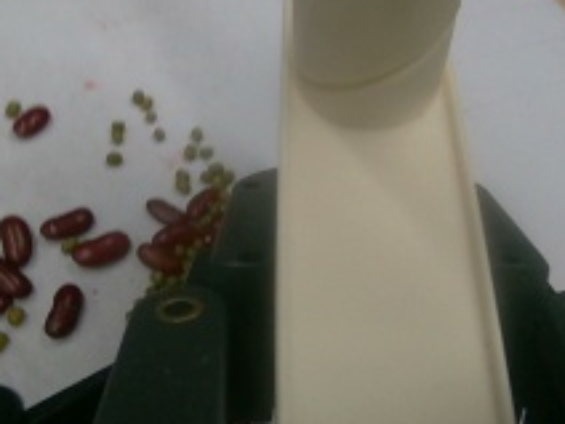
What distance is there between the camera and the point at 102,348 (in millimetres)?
164

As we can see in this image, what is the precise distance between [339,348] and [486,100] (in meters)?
0.25

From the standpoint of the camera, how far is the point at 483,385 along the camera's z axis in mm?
69

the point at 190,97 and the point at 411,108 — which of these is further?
the point at 190,97

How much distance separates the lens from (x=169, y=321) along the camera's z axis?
0.07 metres

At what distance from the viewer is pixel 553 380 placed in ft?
0.22

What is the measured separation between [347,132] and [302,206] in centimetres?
1.6

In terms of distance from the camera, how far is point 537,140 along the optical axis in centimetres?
28.1

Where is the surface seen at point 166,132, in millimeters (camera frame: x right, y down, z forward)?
(-42, -29, 214)

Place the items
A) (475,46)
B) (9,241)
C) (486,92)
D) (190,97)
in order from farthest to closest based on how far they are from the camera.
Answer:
(475,46)
(486,92)
(190,97)
(9,241)

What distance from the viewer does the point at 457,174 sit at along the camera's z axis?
87 mm

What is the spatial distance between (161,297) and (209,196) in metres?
0.13

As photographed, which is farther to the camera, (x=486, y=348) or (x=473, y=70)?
(x=473, y=70)

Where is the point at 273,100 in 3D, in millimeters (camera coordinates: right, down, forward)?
(-4, -47, 241)

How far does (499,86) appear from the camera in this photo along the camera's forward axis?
0.978 ft

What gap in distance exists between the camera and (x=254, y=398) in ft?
0.25

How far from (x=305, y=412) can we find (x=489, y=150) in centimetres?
22.4

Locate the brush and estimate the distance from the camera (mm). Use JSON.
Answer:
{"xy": [387, 273], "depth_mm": 79}
